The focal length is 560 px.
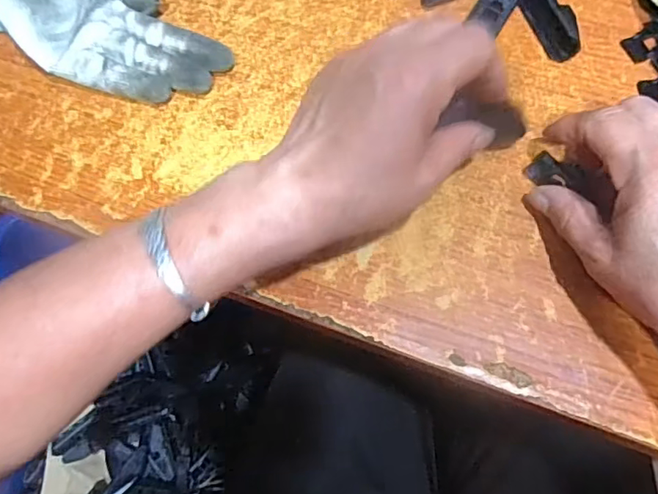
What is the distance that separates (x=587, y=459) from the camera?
425 mm

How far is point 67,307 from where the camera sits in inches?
9.59

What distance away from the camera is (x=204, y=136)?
1.131 feet

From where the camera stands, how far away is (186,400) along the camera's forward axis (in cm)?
77.6

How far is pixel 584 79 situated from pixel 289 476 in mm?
344

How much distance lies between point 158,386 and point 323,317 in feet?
1.796

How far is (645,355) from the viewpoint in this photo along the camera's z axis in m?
0.288

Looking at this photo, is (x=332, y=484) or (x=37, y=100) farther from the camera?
(x=332, y=484)

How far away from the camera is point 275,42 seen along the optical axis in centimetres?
36.5

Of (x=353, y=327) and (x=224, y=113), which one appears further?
(x=224, y=113)

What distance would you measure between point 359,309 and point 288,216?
0.261 feet

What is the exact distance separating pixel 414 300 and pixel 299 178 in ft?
0.330

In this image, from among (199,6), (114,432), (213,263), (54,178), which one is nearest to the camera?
(213,263)

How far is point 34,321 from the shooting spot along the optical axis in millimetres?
241

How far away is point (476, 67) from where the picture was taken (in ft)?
0.823

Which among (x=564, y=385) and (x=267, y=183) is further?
(x=564, y=385)

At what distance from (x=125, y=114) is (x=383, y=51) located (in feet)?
0.618

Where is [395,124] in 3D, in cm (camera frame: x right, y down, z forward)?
(2.9, -5.3, 23.8)

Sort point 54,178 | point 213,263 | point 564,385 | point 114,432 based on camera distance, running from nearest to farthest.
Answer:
point 213,263
point 564,385
point 54,178
point 114,432

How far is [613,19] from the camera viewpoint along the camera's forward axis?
1.171 feet

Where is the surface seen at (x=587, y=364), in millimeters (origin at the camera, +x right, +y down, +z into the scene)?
(135, 61, 290)

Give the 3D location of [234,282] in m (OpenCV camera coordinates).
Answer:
(-0.043, 0.016, 0.254)

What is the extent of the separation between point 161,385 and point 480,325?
589 mm
